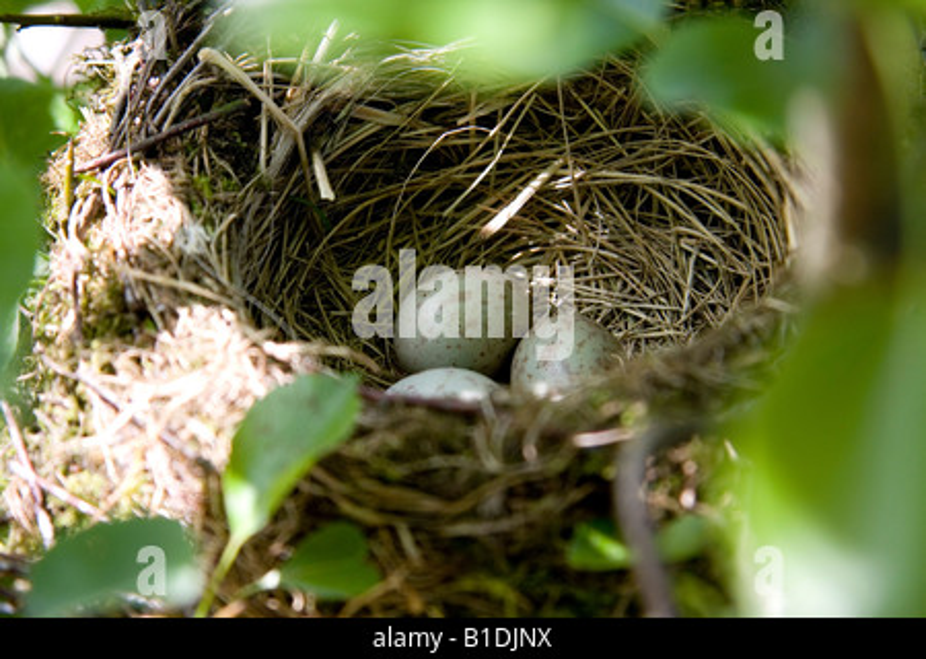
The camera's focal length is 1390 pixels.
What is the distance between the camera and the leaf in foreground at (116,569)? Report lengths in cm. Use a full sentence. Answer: Along the camera's viewing axis, the leaf in foreground at (116,569) is 22.9 cm out.
